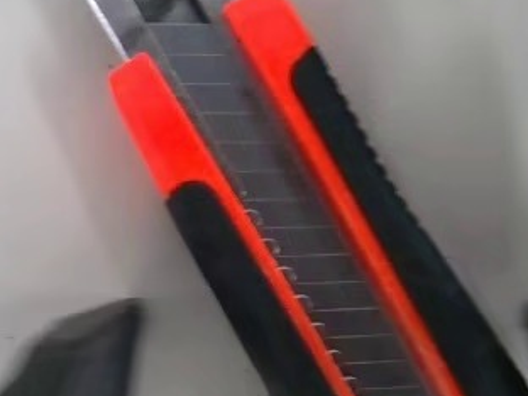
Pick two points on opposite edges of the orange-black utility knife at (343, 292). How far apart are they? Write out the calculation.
Physical size ≈ 3.0 cm
Opposite edges: (244, 344), (434, 246)
Size in the image = √((434 − 244)² + (344 − 246)²) = 214 px
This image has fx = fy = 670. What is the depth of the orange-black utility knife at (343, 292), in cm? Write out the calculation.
Depth = focal length × physical size ÷ size in the image = 670 × 3.0 ÷ 214 = 9.4 cm
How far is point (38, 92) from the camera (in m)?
0.10
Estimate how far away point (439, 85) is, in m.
0.10
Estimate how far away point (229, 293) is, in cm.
9.4
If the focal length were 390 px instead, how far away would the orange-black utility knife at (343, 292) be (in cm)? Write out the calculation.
Depth = focal length × physical size ÷ size in the image = 390 × 3.0 ÷ 214 = 5.5 cm
